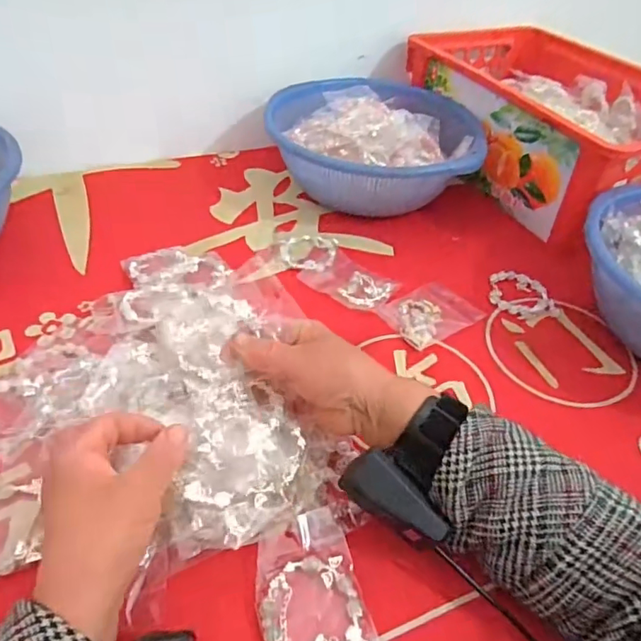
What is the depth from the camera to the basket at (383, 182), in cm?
65.6
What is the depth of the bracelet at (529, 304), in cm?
55.2
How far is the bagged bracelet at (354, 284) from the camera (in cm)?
54.1
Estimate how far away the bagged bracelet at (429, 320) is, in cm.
52.2
